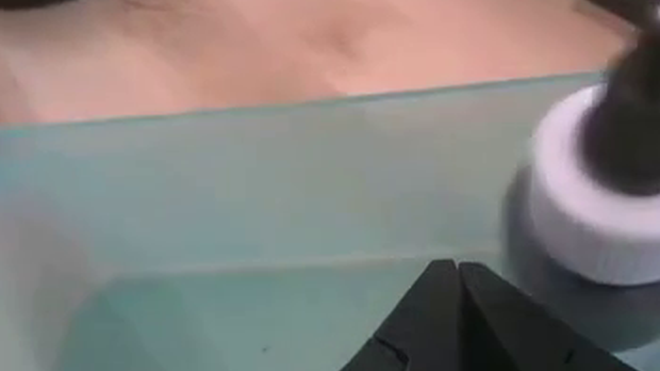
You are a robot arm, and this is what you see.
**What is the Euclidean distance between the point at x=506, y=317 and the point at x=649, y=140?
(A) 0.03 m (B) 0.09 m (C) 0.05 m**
(A)

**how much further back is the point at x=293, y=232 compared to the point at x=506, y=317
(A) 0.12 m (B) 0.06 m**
(A)

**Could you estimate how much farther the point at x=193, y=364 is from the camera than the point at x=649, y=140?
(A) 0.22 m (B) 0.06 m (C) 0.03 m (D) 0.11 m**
(D)

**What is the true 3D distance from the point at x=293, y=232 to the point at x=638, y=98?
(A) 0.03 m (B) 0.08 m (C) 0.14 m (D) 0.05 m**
(C)

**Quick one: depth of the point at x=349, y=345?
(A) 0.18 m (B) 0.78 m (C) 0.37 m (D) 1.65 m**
(A)

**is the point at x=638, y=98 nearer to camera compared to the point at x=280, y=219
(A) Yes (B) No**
(A)

